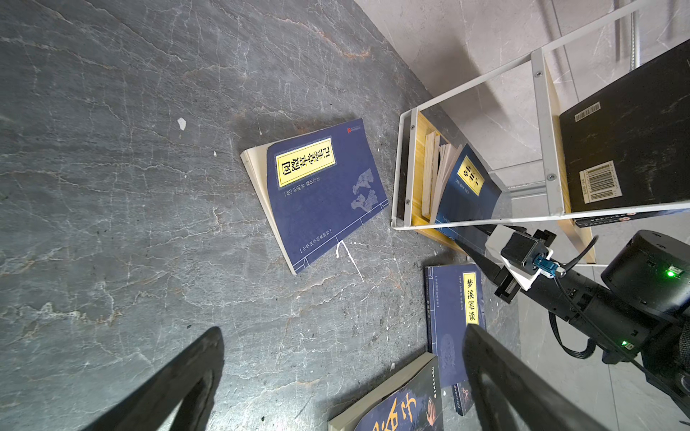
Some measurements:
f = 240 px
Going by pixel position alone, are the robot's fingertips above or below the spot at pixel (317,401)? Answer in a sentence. In the photo, the robot's fingertips are above the spot at pixel (317,401).
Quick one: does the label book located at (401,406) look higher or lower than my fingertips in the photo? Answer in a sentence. In the photo, the label book located at (401,406) appears lower than the fingertips.
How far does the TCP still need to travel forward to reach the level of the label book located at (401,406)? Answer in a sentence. Looking down the gripper's axis, the fingertips are behind the label book located at (401,406) by 11.2 cm.
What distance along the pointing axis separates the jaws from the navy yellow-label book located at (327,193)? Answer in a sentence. Along where the gripper points, the separation between its tips and the navy yellow-label book located at (327,193) is 21.0 cm.
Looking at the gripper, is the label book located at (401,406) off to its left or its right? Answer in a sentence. From the hand's current position, the label book located at (401,406) is to the right.
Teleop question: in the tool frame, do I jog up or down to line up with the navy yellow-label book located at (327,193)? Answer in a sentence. In the gripper frame, the vertical direction toward the navy yellow-label book located at (327,193) is down.
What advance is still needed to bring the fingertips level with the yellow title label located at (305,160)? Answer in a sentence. Looking down the gripper's axis, the fingertips are behind the yellow title label located at (305,160) by 20.2 cm.
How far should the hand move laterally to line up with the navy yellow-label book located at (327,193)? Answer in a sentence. Measured left/right from the fingertips, the navy yellow-label book located at (327,193) sits 1.8 cm left.
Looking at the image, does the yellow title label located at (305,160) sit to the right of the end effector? No
